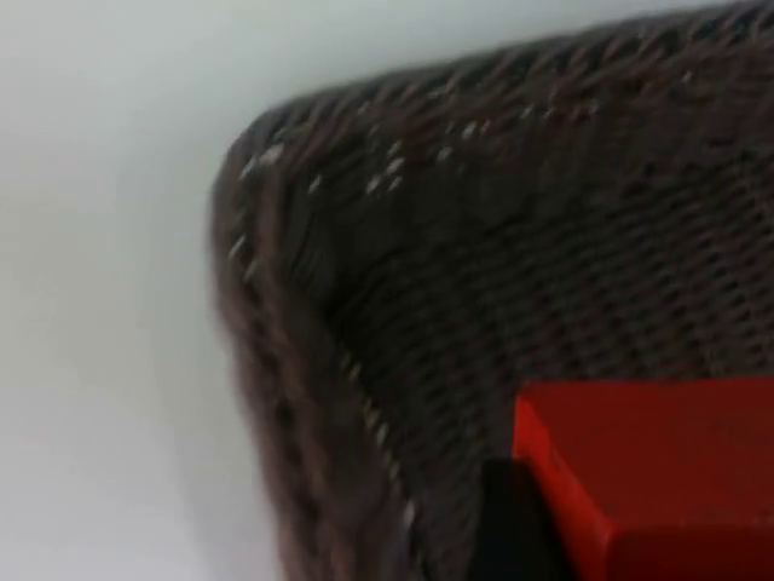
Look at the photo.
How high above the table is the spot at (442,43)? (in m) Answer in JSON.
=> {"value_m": 0.000}
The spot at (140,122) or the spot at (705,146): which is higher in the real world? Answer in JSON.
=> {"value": "spot at (705,146)"}
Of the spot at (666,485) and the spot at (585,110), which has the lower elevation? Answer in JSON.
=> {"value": "spot at (585,110)"}
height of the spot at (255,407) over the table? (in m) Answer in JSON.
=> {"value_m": 0.069}
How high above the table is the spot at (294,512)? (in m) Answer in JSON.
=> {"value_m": 0.070}
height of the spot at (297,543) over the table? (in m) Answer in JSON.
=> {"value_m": 0.070}
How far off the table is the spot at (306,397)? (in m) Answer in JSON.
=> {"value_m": 0.070}
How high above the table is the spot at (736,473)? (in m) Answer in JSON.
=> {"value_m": 0.160}
